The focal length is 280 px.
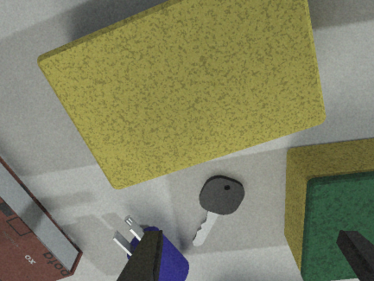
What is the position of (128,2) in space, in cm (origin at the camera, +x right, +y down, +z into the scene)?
(-2.7, -6.4, 13.2)

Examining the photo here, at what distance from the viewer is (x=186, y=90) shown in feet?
0.37

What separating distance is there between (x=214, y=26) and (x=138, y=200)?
11.9 centimetres

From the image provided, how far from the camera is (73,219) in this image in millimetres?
188

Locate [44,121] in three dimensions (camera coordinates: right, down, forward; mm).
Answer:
(-80, -11, 158)

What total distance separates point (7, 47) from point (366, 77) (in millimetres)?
183

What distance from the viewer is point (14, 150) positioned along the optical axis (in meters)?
0.17

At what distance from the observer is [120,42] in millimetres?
106

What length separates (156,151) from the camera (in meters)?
0.13

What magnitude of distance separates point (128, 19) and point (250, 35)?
0.04 metres

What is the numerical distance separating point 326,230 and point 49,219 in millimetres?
170

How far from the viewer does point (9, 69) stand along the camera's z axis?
0.478 ft

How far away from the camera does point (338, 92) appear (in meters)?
0.15

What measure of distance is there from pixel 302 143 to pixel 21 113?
16.0cm

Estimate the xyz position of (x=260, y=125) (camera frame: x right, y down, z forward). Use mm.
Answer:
(32, -6, 120)

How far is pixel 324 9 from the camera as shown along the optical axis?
0.431 feet

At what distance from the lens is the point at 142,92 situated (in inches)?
4.50
